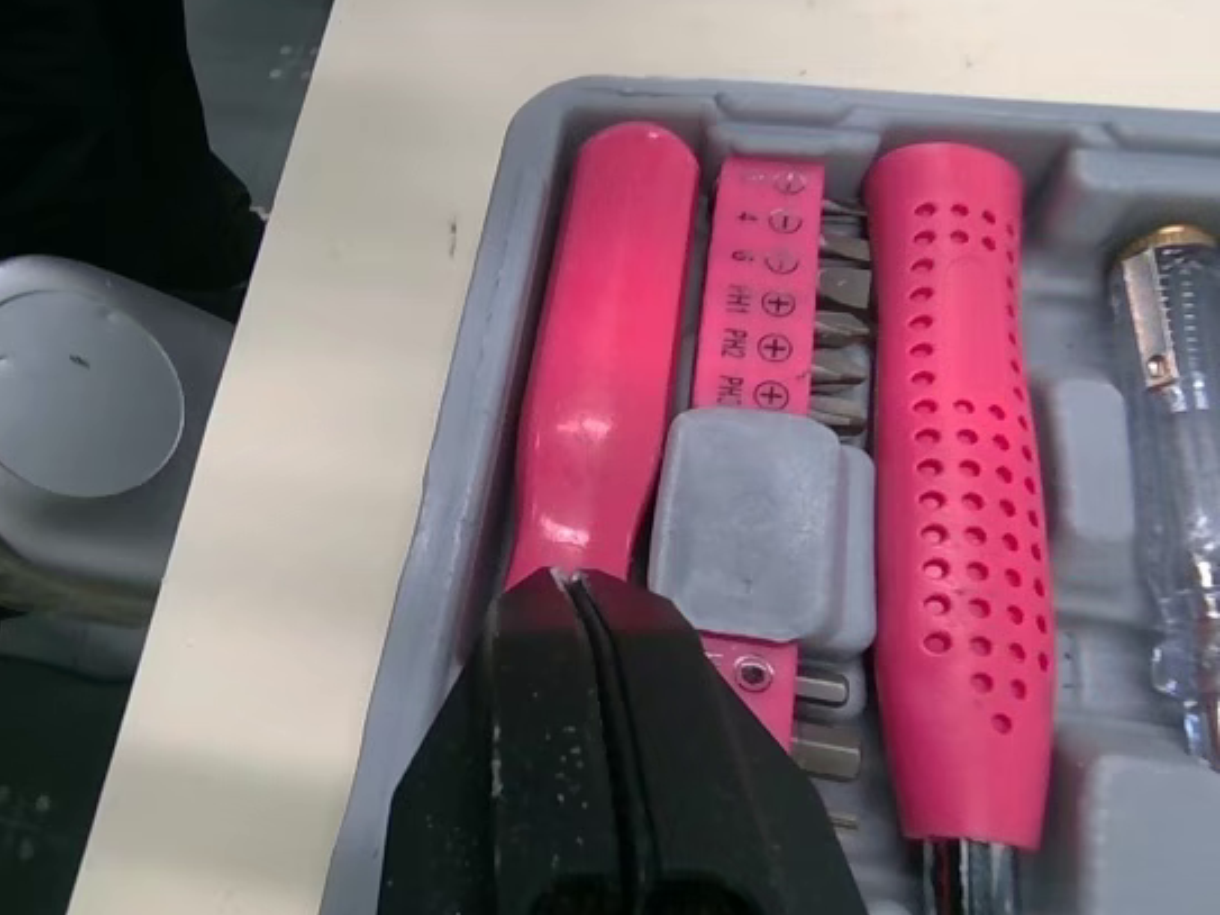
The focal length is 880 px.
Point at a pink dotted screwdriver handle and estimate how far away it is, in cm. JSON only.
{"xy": [962, 565], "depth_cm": 10.6}
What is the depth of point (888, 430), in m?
0.117
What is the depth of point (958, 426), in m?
0.113
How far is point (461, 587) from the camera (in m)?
0.115
